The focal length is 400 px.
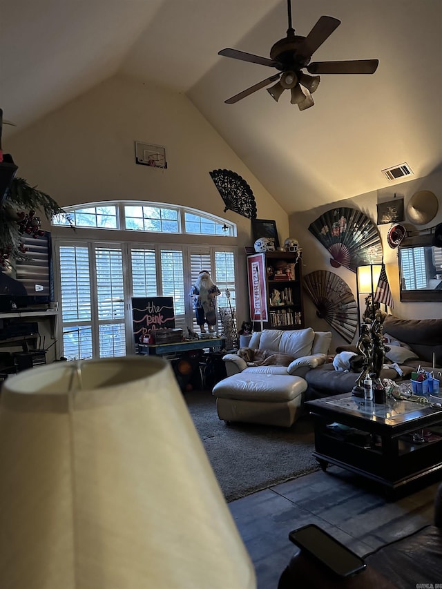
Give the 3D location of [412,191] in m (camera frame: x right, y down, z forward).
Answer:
(2.38, -1.28, 5.01)

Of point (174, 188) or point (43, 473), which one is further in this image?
point (174, 188)

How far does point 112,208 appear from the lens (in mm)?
5445

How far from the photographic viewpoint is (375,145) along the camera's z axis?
489 cm

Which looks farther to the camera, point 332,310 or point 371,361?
point 332,310

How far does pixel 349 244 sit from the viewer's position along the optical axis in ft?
19.3

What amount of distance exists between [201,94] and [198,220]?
1774mm

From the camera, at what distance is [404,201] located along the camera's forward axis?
16.8 feet

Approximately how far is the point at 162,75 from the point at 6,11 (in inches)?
136

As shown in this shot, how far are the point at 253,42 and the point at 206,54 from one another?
0.62 metres

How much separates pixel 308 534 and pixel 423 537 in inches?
20.5

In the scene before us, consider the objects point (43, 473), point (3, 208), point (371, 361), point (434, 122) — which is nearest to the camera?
point (43, 473)

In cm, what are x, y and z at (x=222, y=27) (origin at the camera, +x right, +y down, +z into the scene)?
(1, -287, 432)

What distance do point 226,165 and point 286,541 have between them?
17.6ft

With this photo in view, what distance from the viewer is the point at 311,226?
6.45 meters

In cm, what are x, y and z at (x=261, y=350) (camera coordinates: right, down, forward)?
(51, 71, 511)

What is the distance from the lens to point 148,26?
4176 millimetres

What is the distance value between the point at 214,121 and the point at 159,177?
131 cm

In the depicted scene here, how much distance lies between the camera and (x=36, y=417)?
40 cm

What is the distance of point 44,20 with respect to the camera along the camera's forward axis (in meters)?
2.60

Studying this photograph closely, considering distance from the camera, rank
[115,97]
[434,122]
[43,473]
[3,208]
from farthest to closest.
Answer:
1. [115,97]
2. [434,122]
3. [3,208]
4. [43,473]

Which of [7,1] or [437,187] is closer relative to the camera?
[7,1]

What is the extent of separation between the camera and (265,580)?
1.89 meters
